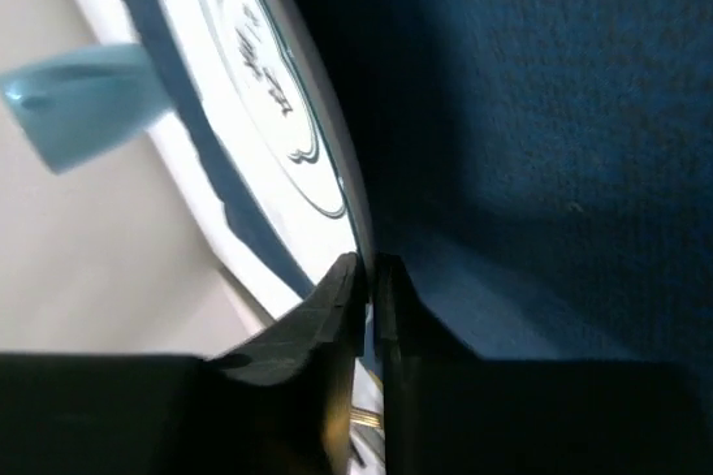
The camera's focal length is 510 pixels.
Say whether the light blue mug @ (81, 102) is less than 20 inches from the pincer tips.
yes
